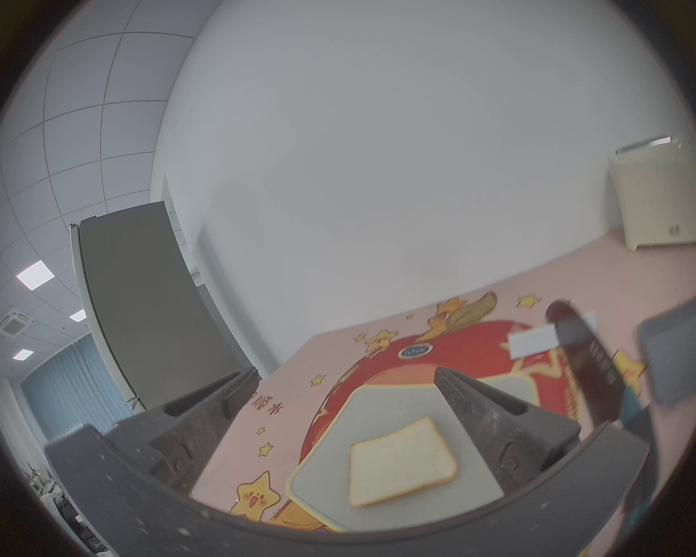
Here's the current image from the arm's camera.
Operator: Say the depth of the spot at pixel (200, 221). [centimeters]
Robot: 48.2
Operator: What's farther from the viewpoint: the spot at pixel (219, 302) or the spot at pixel (371, 295)?
Robot: spot at pixel (219, 302)
Operator: Where along the depth axis is the spot at pixel (261, 189), counting from the camera? [centimeters]
Robot: 41.3
Operator: is the camera less than 80 centimeters away from the spot at pixel (364, 192)
Robot: Yes
Operator: distance from the spot at pixel (445, 252) to the spot at pixel (261, 189)? [centimeters]
Robot: 45.5
Operator: From the viewpoint of this shot, is the spot at pixel (360, 300) under 100 centimeters away?
Robot: Yes
Operator: Report the point-to-point distance between the spot at pixel (360, 300) and the spot at pixel (371, 295). [centimeters]
Robot: 3.0
